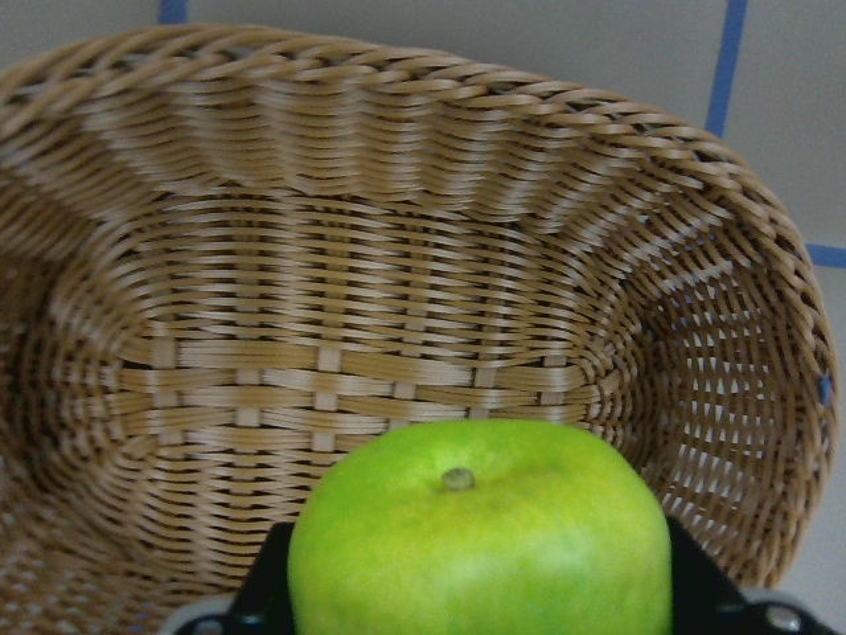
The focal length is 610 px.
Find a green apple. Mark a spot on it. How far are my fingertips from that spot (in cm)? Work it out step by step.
Where the fingertips would meet: pixel (470, 539), depth ≈ 16.0 cm
Green apple: pixel (451, 528), depth ≈ 13.1 cm
Forward = object depth - fingertip depth = 13.1 - 16.0 = -2.9 cm
Right of the fingertips ≈ -0.6 cm
Down from the fingertips ≈ -1.3 cm
Straight-line distance = √(forward² + right² + down²) = √((-2.9)² + (-0.6)² + (-1.3)²) = 3.2 cm
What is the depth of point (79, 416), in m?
0.236
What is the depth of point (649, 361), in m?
0.287
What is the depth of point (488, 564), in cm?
12.8
